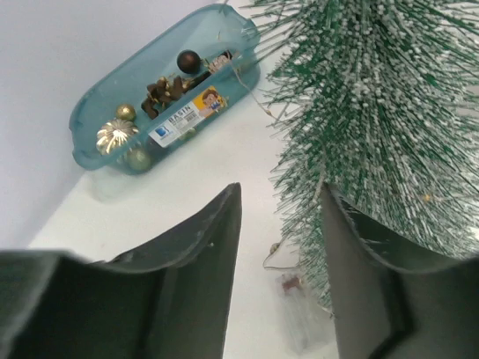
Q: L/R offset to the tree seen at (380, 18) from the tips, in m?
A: 0.033m right.
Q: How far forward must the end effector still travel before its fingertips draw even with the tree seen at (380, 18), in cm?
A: About 2.2cm.
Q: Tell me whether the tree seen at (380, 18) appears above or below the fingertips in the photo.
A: Above.
